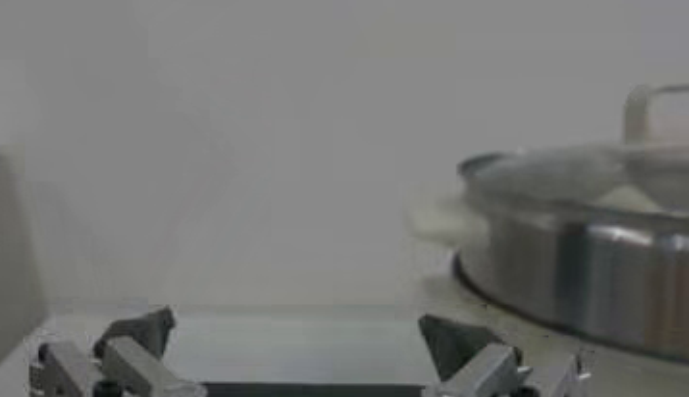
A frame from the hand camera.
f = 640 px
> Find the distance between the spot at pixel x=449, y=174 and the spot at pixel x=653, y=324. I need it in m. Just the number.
0.413
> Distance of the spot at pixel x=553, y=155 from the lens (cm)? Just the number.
54.7
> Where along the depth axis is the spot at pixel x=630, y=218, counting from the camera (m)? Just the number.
0.336
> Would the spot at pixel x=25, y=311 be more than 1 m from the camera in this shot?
No.
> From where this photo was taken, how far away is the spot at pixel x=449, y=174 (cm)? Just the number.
73.5
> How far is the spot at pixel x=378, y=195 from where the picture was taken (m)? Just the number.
0.739
